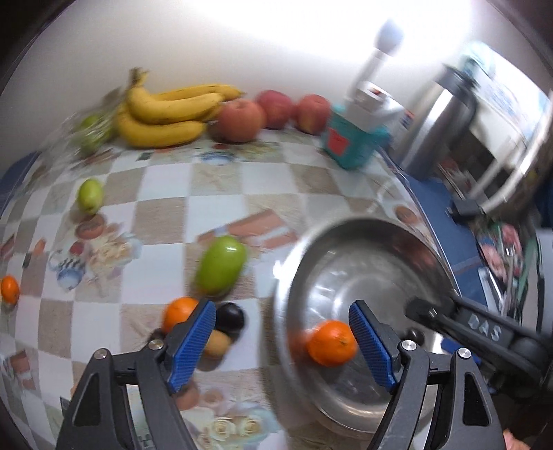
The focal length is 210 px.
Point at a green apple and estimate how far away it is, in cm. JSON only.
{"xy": [221, 263], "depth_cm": 16.3}
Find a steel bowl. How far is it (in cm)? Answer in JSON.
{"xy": [371, 260], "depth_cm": 23.4}
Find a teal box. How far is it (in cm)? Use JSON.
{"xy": [350, 146], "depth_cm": 28.6}
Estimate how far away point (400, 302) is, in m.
0.214
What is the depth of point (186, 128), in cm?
26.0
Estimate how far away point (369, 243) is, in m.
0.237
